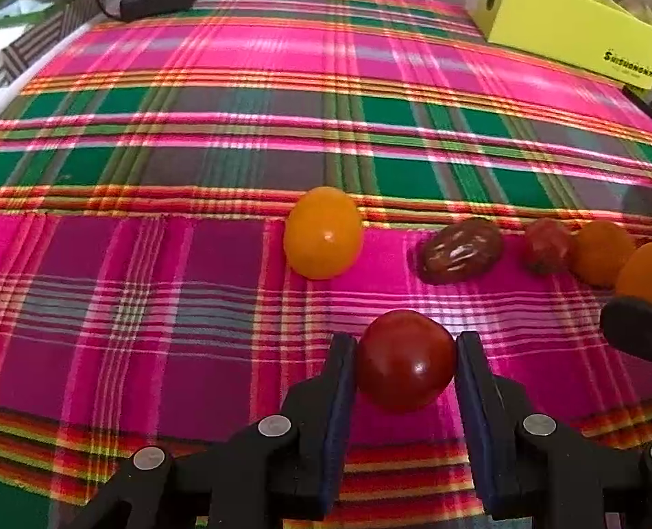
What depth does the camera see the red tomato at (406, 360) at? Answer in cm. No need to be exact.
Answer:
about 11 centimeters
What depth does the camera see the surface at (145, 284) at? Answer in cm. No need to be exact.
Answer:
about 17 centimeters
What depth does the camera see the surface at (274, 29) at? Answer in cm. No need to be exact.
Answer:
about 37 centimeters
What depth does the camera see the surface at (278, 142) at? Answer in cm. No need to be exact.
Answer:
about 24 centimeters
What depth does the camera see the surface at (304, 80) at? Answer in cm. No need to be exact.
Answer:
about 30 centimeters
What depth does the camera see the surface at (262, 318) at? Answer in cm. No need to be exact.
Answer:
about 17 centimeters
